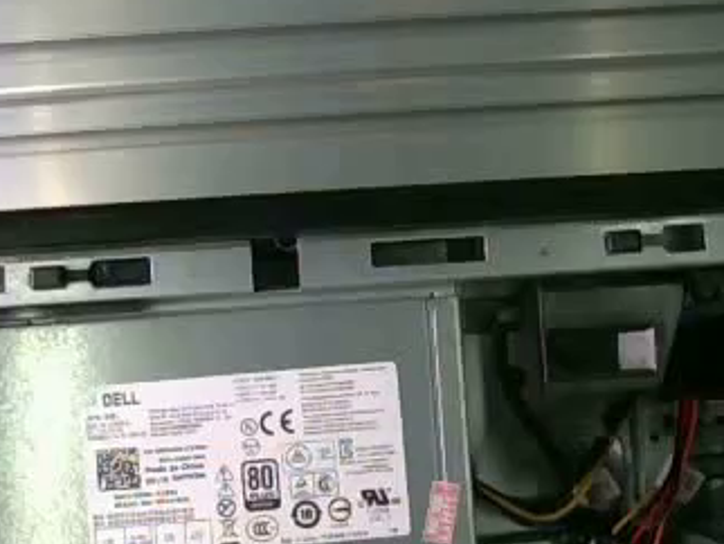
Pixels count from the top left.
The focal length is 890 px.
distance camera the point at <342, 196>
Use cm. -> 21.1 cm, roughly.
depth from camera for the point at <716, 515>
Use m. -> 0.358 m.
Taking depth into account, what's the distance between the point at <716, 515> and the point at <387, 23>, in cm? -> roughly 24.5 cm
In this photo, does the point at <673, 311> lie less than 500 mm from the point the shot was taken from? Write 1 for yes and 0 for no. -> 1
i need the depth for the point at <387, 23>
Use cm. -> Maybe 39.5 cm.
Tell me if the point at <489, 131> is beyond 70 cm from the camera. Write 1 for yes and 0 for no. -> 0
